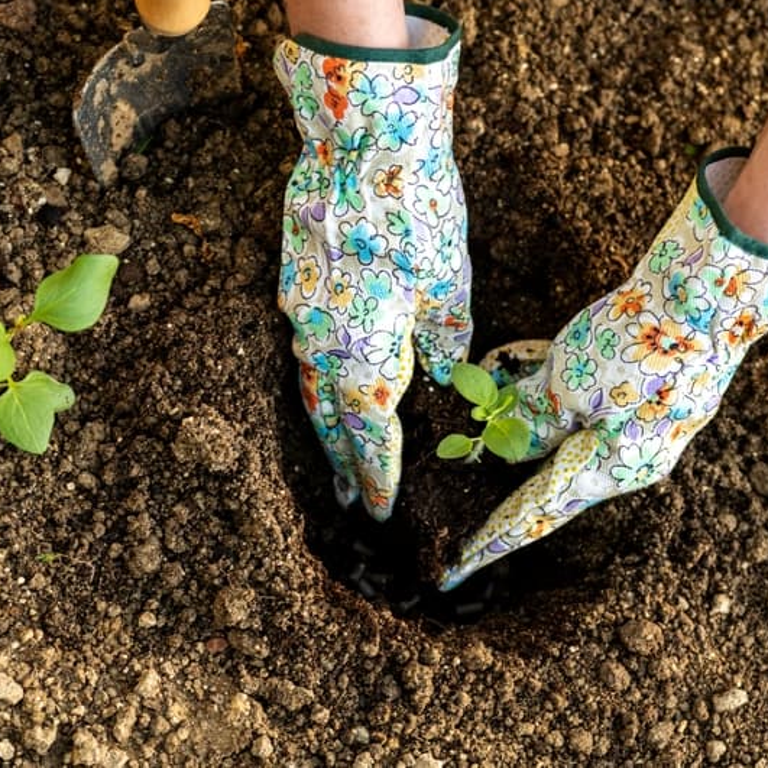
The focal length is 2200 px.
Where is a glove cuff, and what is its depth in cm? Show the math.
Pixel: (420, 41)
Endpoints: (284, 45), (462, 32)
Apparent size = √((462 − 284)² + (45 − 32)²) = 178 px
True size ≈ 8.8 cm
Distance = focal length × true size / apparent size = 2200 × 8.8 / 178 = 108.8 cm
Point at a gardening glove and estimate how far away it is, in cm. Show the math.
Pixel: (375, 240)
Endpoints: (370, 514), (414, 6)
Apparent size = √((414 − 370)² + (514 − 6)²) = 510 px
True size ≈ 24.9 cm
Distance = focal length × true size / apparent size = 2200 × 24.9 / 510 = 107.4 cm
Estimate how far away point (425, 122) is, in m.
1.057
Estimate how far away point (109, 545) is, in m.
1.094
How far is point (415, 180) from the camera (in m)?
1.063
